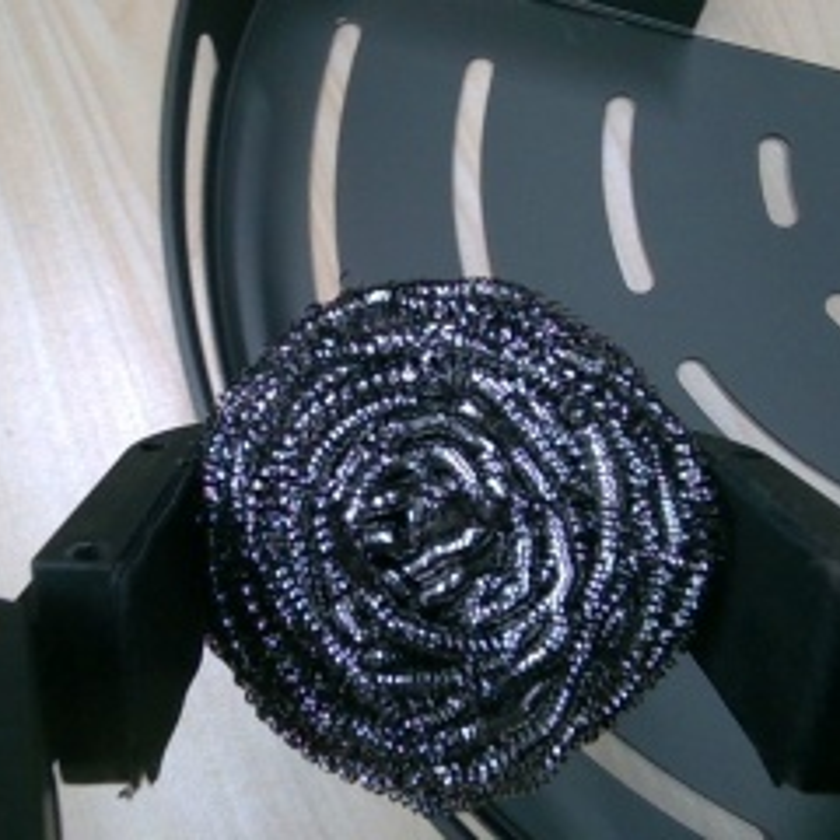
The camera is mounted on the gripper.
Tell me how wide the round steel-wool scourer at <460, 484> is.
Probably around 5.4 centimeters.
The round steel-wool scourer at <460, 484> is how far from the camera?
Estimated at 7.6 centimeters.
